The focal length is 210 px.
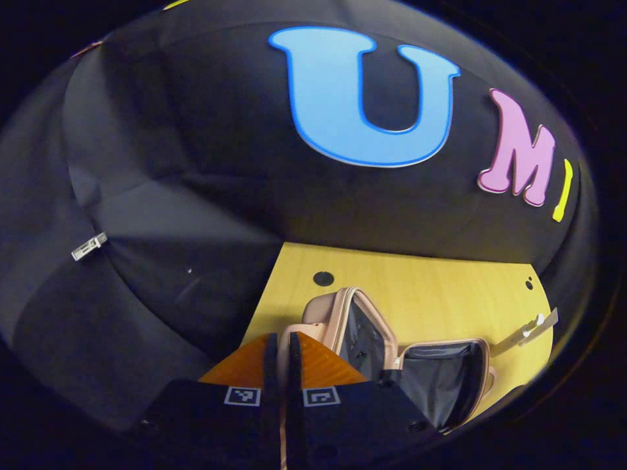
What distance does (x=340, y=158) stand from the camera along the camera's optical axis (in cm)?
35.3

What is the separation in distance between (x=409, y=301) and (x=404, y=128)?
1.502 feet

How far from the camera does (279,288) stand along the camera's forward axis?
541 mm

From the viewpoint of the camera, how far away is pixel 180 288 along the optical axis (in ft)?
1.689

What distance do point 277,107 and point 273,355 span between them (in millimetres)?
364

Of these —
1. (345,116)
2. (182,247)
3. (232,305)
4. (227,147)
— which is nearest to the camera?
(345,116)

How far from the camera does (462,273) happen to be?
1.837ft

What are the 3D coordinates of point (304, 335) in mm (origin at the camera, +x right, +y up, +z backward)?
(-4, -79, -133)

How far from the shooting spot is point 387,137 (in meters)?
0.306

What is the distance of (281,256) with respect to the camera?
0.637 m

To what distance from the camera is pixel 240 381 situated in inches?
2.72

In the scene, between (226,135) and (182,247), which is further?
(182,247)

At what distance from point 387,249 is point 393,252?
33mm

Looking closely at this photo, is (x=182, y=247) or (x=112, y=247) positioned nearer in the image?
(x=112, y=247)

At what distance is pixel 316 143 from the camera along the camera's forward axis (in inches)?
12.99

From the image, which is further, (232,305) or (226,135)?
(232,305)

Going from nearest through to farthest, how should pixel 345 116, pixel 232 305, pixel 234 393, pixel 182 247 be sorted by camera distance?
pixel 234 393, pixel 345 116, pixel 182 247, pixel 232 305

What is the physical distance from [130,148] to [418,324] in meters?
0.842

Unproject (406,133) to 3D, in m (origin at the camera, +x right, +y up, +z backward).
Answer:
(0.164, 0.195, -0.296)

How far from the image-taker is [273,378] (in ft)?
0.245

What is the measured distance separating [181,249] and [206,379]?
53.1 cm

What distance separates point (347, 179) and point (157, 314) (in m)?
0.639

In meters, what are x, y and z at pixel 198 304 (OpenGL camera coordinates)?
(-0.360, -0.253, -0.570)
